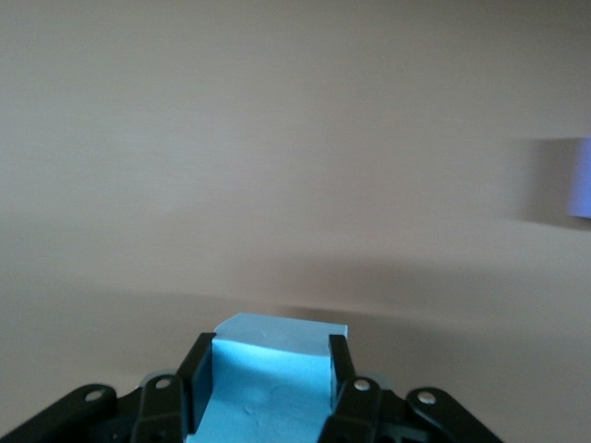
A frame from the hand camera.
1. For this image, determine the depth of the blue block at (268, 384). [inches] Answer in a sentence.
From the lens, the blue block at (268, 384) is about 6 inches away.
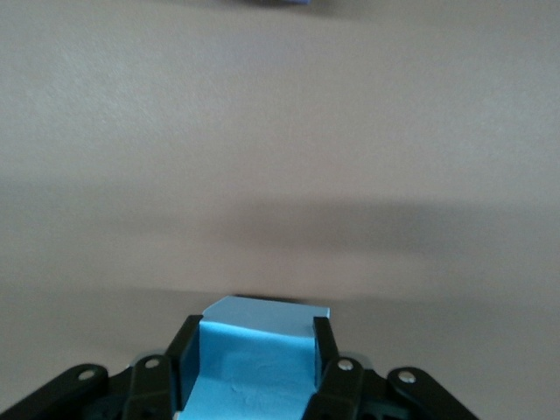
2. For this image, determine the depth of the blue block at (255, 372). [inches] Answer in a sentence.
From the lens, the blue block at (255, 372) is about 6 inches away.
